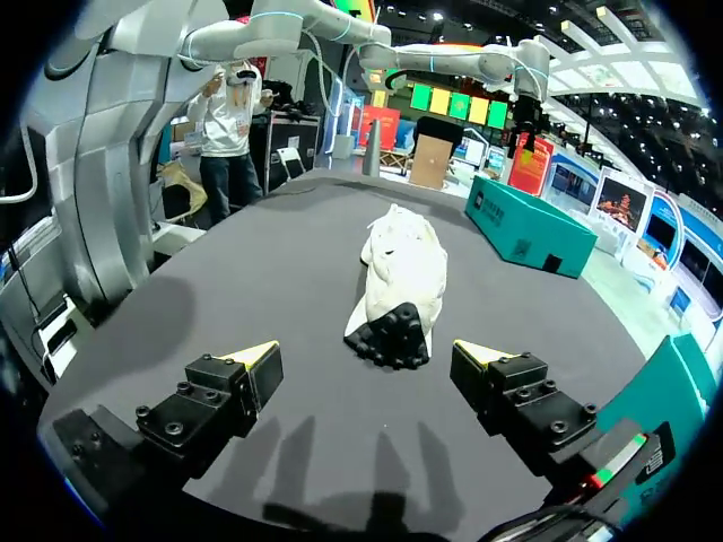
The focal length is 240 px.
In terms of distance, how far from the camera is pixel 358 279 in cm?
34.1

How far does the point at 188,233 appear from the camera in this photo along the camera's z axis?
2.526 feet

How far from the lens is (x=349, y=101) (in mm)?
5360

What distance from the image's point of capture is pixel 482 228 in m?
0.627

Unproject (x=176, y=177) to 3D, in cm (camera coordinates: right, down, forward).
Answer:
(-166.6, -71.9, 152.5)

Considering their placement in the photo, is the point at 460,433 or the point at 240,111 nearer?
the point at 460,433

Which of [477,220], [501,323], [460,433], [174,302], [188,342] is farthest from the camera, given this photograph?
[477,220]

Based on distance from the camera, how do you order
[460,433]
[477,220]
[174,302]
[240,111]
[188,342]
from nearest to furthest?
1. [460,433]
2. [188,342]
3. [174,302]
4. [477,220]
5. [240,111]

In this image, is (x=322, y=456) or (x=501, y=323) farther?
(x=501, y=323)

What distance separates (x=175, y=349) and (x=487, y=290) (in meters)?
0.446

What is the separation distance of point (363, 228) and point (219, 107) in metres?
1.205

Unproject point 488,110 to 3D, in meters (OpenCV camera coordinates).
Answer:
(3.581, -4.393, 5.362)

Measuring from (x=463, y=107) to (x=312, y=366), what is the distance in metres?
7.426

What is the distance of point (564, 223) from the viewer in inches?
16.33

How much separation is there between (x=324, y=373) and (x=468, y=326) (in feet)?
0.629

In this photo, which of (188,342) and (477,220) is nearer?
(188,342)

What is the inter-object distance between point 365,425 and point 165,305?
26.5cm

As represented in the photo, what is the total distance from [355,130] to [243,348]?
6.425 meters

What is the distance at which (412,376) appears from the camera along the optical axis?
21.2 cm

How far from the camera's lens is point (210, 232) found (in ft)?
1.271

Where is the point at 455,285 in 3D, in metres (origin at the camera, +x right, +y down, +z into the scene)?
(0.145, 0.041, 0.369)

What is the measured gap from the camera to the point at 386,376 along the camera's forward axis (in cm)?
20.8

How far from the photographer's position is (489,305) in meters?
0.332
